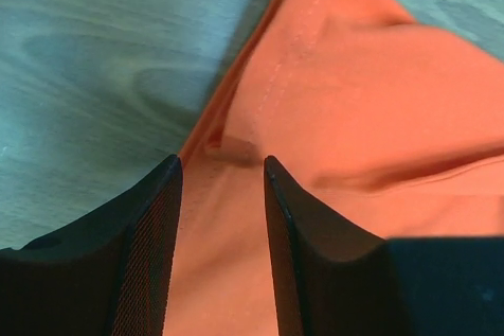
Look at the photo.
Ignoring sideways offset, the orange cloth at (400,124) is ahead of the fingertips along the tool axis by 3.2 centimeters.
